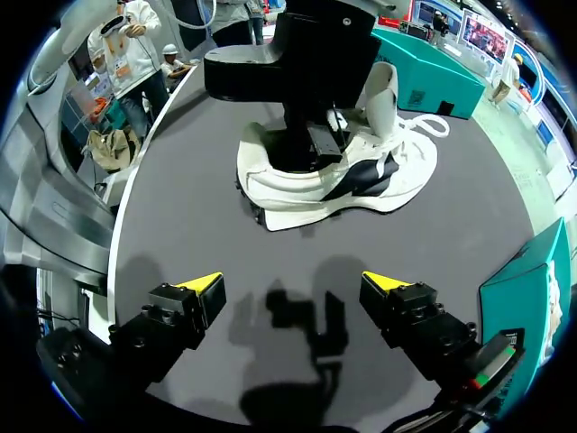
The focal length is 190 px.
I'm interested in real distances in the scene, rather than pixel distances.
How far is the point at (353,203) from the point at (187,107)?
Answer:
I get 0.491 m.
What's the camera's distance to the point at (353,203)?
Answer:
About 0.230 m from the camera.
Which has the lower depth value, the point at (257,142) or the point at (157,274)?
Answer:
The point at (257,142) is the nearer one.
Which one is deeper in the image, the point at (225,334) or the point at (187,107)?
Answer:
It's the point at (187,107).
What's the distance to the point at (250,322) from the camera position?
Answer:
The camera is 0.192 m from the point at (250,322).
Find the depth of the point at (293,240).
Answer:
The depth is 0.236 m.
